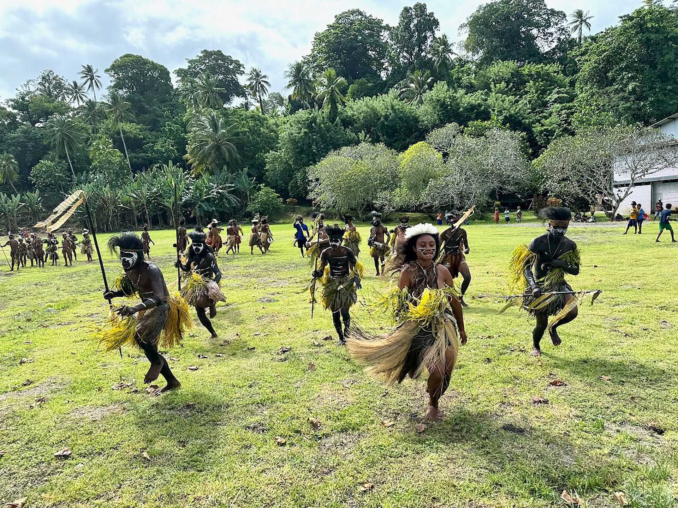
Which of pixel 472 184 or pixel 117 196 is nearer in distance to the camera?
pixel 472 184

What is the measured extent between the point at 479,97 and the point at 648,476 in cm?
5326

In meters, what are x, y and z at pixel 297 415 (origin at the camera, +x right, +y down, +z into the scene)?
(-0.47, 1.83, 4.76)

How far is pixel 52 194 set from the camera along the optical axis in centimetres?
5441

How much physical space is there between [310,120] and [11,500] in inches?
2062

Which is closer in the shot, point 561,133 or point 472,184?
point 472,184

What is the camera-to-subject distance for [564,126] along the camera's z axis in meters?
44.6

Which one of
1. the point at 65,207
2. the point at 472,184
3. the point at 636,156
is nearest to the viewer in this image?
the point at 65,207

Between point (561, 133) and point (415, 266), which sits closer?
point (415, 266)

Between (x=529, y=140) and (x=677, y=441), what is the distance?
164 feet

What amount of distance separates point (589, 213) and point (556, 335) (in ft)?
110

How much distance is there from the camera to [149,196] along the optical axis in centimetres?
4497

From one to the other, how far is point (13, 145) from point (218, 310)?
69256mm

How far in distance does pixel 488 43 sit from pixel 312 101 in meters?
30.3

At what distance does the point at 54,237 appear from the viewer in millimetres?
21797

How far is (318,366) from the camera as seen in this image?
241 inches

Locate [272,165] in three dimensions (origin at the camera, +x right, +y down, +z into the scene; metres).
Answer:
(-8.58, -11.30, 53.94)

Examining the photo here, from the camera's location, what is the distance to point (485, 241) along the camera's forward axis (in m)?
20.7

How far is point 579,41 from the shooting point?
221 ft

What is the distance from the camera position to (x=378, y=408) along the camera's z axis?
4.82 m

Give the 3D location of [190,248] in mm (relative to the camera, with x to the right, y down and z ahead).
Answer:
(-2952, -109, 8383)

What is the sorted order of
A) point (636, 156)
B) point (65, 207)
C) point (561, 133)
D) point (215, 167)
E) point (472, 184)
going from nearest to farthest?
point (65, 207) < point (636, 156) < point (472, 184) < point (561, 133) < point (215, 167)

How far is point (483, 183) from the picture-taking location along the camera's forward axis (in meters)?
35.9
